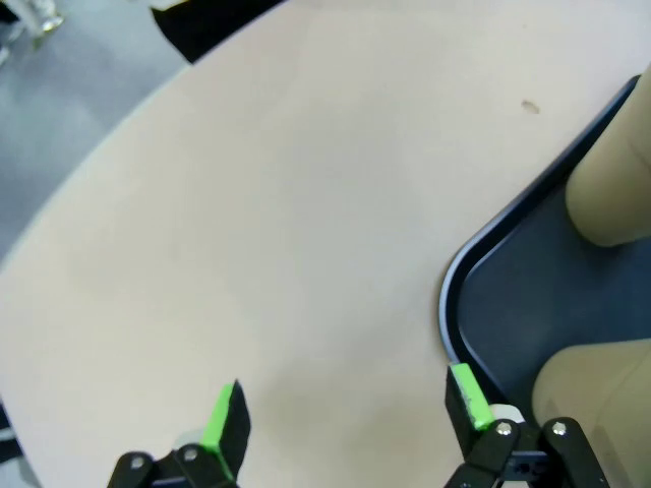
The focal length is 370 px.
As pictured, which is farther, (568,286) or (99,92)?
(99,92)

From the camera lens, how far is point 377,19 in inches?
11.31

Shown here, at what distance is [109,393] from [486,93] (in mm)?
400

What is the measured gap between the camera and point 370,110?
270 millimetres

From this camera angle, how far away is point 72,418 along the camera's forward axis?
0.269 m

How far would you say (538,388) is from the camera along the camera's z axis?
0.663 feet

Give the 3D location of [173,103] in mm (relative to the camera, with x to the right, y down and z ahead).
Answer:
(-142, -137, 309)

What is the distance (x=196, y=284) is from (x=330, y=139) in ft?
0.485

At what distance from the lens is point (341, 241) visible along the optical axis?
0.254 m

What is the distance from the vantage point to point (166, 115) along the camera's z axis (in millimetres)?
308

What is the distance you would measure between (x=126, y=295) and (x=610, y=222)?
1.175 feet

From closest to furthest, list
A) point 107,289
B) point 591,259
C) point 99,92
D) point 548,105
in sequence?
point 591,259 < point 548,105 < point 107,289 < point 99,92

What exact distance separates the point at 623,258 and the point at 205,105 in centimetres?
36.3

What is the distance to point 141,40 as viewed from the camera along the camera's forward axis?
57.94 inches

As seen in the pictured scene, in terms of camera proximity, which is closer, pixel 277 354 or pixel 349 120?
pixel 277 354

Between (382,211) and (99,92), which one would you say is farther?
(99,92)

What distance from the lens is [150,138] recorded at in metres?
0.306

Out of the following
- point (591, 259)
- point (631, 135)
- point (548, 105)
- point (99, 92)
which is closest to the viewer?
point (631, 135)

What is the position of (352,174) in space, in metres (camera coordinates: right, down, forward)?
(0.020, -0.054, 0.262)

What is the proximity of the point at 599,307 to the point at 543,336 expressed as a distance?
0.166 feet

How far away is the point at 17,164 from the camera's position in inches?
60.40

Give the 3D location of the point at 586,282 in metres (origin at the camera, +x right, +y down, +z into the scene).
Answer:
(0.184, 0.023, 0.215)

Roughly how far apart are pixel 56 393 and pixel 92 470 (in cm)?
8.3
